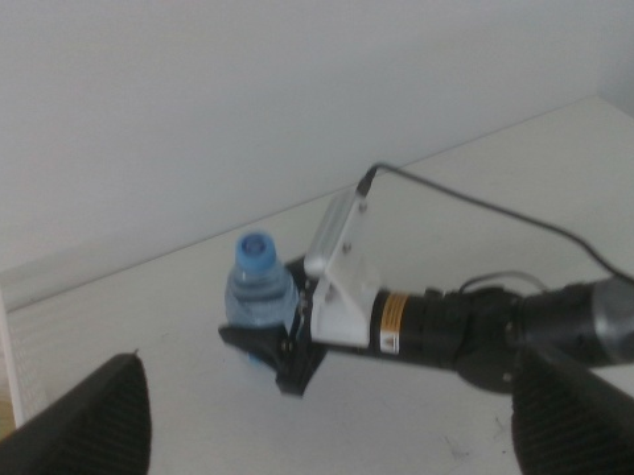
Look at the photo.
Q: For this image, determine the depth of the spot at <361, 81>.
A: 69.3cm
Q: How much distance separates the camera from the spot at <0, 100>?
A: 52.1cm
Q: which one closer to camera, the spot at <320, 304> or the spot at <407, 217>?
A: The spot at <320, 304>
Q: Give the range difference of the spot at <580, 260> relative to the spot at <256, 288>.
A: 20.9cm
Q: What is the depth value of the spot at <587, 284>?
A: 39.5cm
